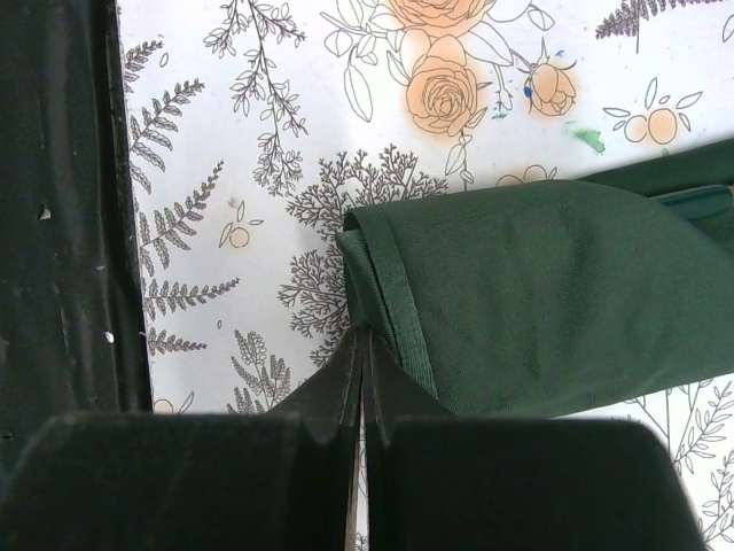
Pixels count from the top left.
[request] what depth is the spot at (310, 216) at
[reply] about 6.5 inches
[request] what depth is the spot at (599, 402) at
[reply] about 5.9 inches
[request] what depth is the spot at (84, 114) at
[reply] about 6.3 inches
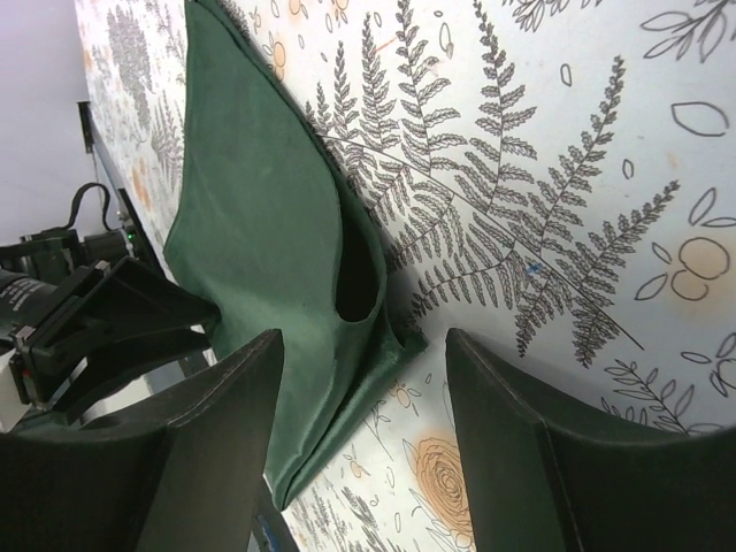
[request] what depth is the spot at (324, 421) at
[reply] about 8.7 inches
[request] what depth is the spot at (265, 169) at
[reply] about 9.0 inches
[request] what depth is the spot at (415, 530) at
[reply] about 8.0 inches
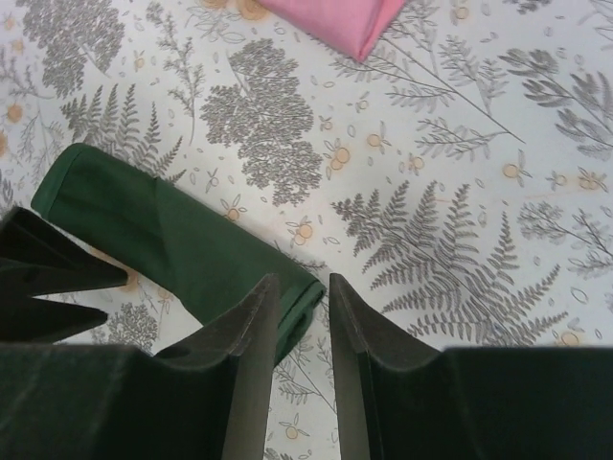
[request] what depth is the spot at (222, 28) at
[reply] about 11.7 inches
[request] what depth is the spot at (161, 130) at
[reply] about 12.4 inches
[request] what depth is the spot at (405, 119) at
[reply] about 9.9 inches
